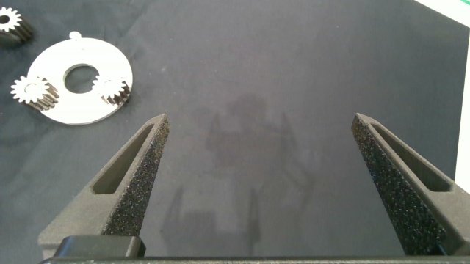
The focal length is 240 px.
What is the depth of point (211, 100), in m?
0.377
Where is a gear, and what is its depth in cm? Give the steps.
Pixel: (34, 92)
Endpoints: (29, 105), (41, 78)
Size in pixels = √((41 − 29)² + (105 − 78)²) = 30 px
Physical size ≈ 3.9 cm
Depth = focal length × physical size / size in pixels = 240 × 3.9 / 30 = 31.2 cm
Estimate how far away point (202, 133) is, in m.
0.359
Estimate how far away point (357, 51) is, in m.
0.452
